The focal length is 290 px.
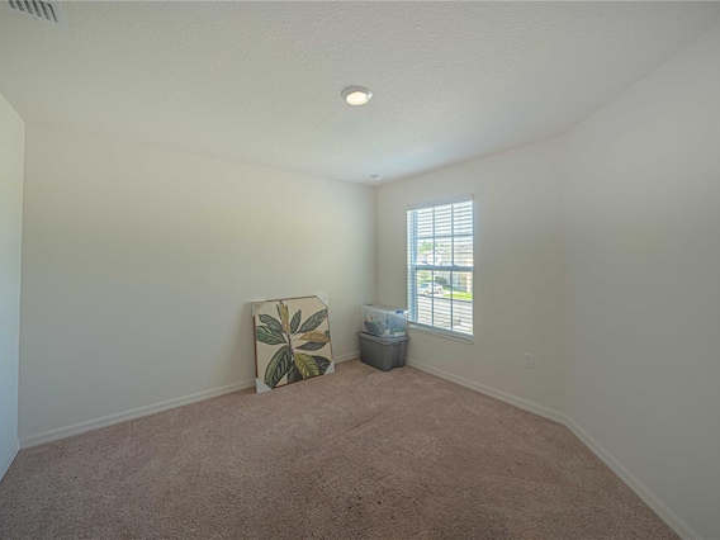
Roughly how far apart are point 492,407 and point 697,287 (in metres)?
1.84

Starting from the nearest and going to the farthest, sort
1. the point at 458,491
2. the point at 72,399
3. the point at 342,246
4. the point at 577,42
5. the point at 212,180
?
1. the point at 577,42
2. the point at 458,491
3. the point at 72,399
4. the point at 212,180
5. the point at 342,246

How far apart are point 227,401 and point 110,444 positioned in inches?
34.3

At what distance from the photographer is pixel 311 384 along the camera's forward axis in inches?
129

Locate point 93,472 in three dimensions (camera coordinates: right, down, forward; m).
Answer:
(-1.74, 1.33, 2.00)

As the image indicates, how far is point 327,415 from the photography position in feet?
8.62

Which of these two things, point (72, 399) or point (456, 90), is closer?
point (456, 90)

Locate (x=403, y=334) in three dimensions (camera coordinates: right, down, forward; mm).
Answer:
(582, 834, 3775)

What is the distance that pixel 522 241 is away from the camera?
2661 mm

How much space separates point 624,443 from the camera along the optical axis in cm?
175

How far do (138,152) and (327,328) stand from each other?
258 cm

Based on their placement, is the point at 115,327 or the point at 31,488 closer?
the point at 31,488

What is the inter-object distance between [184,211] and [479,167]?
9.79 feet

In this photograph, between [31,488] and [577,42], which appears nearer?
[577,42]

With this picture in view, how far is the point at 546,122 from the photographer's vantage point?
2.17m

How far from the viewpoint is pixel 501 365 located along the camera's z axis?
2835 millimetres

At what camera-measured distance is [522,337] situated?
2673mm

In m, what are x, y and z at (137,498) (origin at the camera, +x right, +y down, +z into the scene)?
(-1.29, 1.34, 1.77)

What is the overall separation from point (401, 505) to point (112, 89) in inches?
118

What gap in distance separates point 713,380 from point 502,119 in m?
1.94

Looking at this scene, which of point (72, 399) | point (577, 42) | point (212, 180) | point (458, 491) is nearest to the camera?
point (577, 42)

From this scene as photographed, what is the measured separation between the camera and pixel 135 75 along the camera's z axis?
1.71m

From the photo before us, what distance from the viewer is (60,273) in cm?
240
